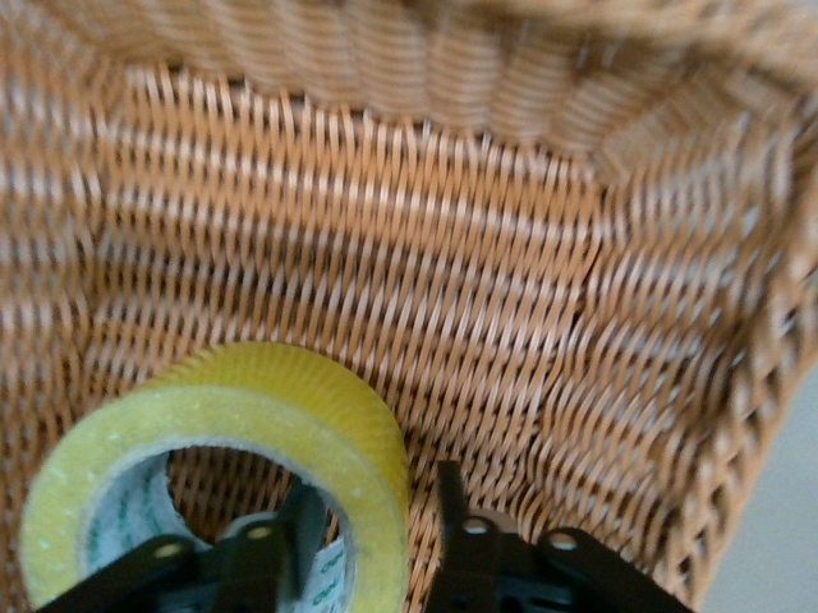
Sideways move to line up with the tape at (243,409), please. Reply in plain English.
The horizontal offset in the image from the tool tip to the tape at (243,409) is 0.034 meters left.
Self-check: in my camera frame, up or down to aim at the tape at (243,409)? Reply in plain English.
To point right at the tape at (243,409), the image-frame shift for the gripper is up.
